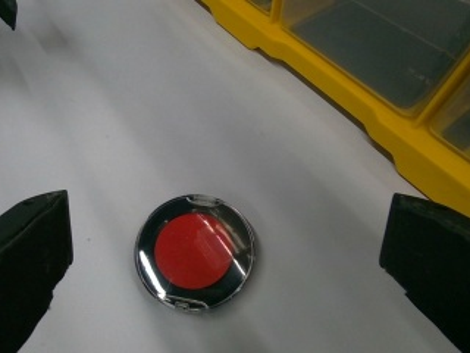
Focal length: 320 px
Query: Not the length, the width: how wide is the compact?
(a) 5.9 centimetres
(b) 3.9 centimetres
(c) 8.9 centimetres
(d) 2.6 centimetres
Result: a
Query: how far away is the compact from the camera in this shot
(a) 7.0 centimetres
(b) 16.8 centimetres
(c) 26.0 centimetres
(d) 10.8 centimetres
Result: b
